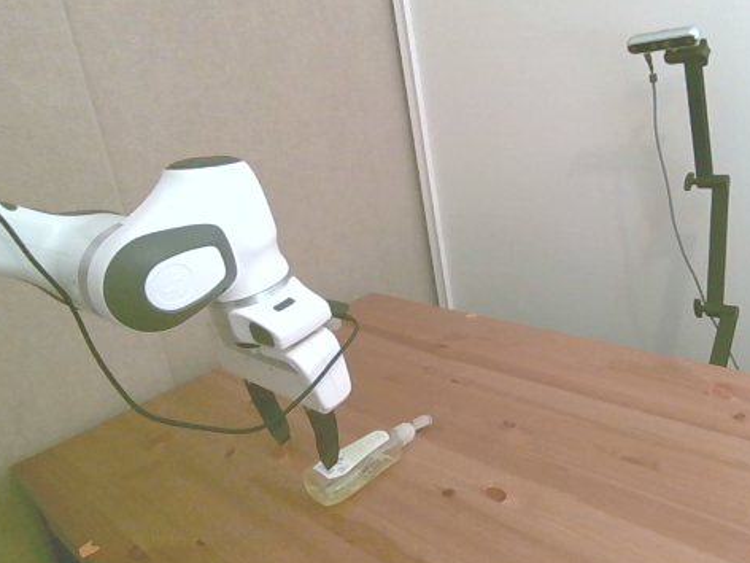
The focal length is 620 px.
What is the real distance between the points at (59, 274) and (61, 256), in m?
0.02
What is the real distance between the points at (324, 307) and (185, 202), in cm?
16.1
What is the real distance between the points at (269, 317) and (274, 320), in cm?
0.7
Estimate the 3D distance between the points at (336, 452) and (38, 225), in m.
0.37
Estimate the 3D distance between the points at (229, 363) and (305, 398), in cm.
14.2
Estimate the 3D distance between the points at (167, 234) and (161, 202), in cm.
3.8
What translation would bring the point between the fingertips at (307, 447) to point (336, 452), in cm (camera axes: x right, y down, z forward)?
3.9, -0.6, -3.0
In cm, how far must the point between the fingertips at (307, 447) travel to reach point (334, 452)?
5.0
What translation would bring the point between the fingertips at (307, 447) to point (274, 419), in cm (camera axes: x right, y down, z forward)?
-4.1, -3.0, 0.9
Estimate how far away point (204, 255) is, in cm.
53.9
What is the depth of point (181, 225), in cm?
54.0
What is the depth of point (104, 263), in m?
0.51
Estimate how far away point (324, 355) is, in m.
0.60
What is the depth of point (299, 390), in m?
0.62
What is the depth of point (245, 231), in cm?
58.5
